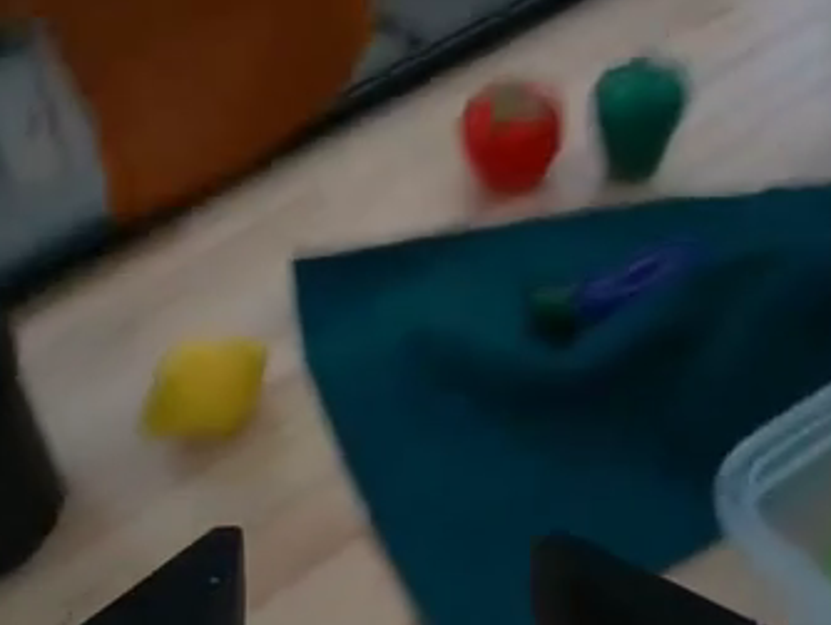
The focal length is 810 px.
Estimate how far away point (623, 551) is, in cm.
28.4
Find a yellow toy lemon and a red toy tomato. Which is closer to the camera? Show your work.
Yellow toy lemon: at (202, 397), depth ≈ 34.1 cm
Red toy tomato: at (513, 113), depth ≈ 40.2 cm
Comparison: 34.1 < 40.2
Answer: yellow toy lemon
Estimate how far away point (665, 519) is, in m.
0.288
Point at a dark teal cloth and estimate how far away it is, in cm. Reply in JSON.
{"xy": [518, 439], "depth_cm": 32.2}
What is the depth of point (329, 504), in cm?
32.5
